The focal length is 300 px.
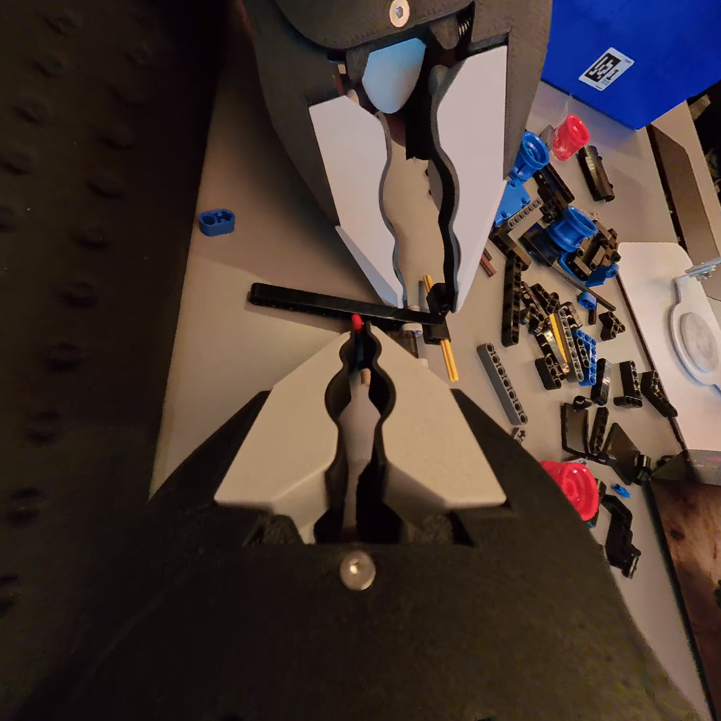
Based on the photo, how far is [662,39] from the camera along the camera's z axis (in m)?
0.279

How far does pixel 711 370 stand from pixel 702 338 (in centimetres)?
3.2

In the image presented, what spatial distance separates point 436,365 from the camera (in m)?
0.179

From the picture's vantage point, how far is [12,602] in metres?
0.080

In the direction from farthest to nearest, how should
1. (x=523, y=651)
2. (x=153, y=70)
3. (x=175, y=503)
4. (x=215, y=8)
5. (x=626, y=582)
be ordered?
1. (x=626, y=582)
2. (x=215, y=8)
3. (x=153, y=70)
4. (x=175, y=503)
5. (x=523, y=651)

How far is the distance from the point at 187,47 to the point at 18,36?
0.060m

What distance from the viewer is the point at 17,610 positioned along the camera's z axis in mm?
80

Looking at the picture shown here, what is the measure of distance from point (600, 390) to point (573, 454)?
0.056 meters

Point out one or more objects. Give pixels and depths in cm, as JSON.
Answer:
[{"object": "small red pin", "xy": [356, 320], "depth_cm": 14.9}]

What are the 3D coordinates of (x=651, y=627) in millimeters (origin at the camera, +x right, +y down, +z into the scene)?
(192, 176, 199)

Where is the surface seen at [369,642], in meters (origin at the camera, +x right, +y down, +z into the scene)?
(0.001, 0.039, 0.042)

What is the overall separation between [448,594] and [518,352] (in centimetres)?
19.4

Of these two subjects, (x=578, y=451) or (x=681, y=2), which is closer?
(x=578, y=451)

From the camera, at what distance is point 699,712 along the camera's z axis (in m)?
0.199

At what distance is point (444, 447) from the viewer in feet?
0.249

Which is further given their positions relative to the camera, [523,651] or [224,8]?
[224,8]

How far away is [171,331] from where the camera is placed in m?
0.122

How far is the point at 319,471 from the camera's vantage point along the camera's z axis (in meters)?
0.069
